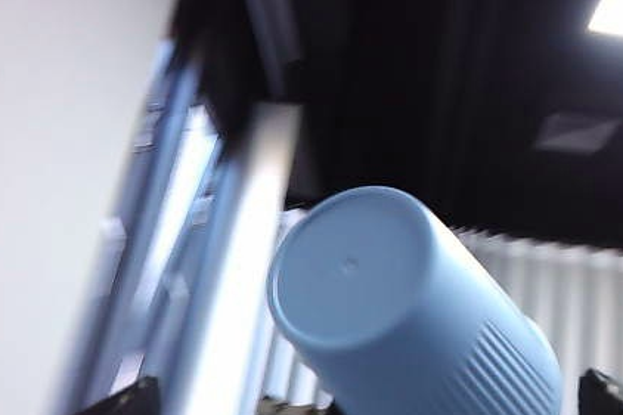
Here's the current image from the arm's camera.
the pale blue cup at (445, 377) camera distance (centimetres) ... 17.5
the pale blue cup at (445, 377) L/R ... right
